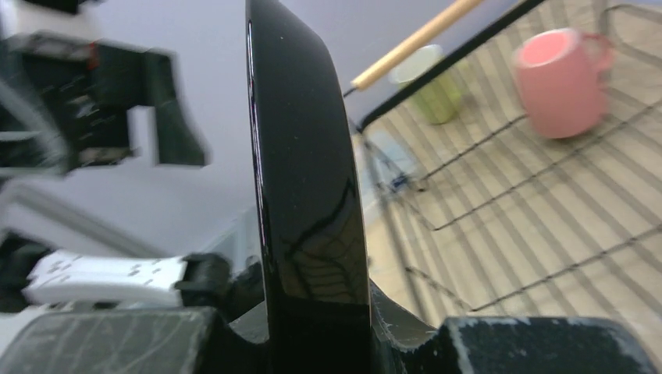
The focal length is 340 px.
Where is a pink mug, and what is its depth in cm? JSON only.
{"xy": [557, 70], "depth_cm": 34.7}
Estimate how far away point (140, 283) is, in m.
0.48
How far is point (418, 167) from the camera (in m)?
0.56
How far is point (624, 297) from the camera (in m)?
0.30
